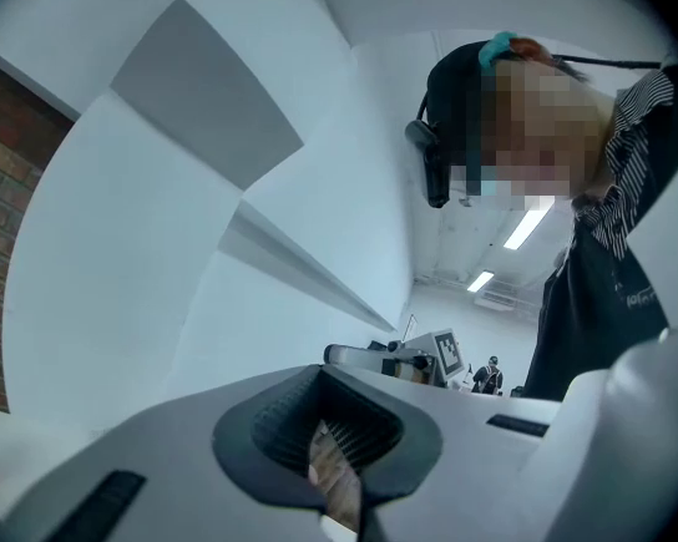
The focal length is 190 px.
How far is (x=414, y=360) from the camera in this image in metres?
0.23

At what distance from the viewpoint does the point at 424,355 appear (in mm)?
234

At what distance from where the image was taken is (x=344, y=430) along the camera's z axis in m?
0.08

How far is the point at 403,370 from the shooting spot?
211mm

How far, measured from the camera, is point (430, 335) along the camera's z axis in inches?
9.57

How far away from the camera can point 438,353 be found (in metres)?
0.23
